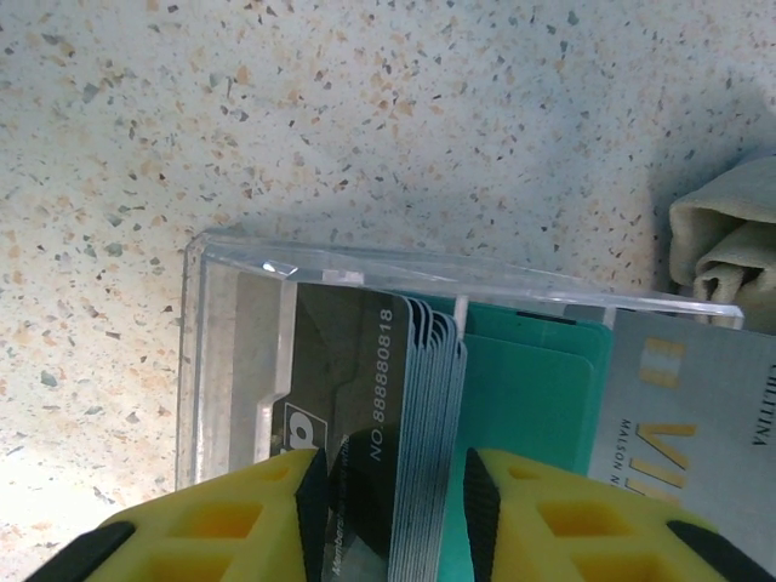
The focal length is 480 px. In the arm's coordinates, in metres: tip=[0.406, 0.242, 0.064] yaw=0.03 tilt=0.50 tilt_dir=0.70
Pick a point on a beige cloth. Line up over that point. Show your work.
Beige cloth: pixel (723, 223)
Going straight down, the gripper lands at: (396, 472)
Offset right in the picture ≈ 0.134 m
Offset up in the picture ≈ 0.046 m
Picture right, in the arm's axes = (cos(yaw), sin(yaw)) = (cos(0.03), sin(0.03)) = (1.000, 0.030)
Picture up, in the arm's axes = (-sin(yaw), cos(yaw)) = (-0.030, 1.000)
Move = offset right × picture right + offset up × picture up = 0.134 × (1.000, 0.030) + 0.046 × (-0.030, 1.000) = (0.133, 0.050) m
Goal = tip + move = (0.406, 0.242) + (0.133, 0.050) = (0.539, 0.292) m
Distance to move = √(0.133² + 0.050²) = 0.142 m
Already lined up (within 0.02 m)? 0.142 ≥ 0.02, so no
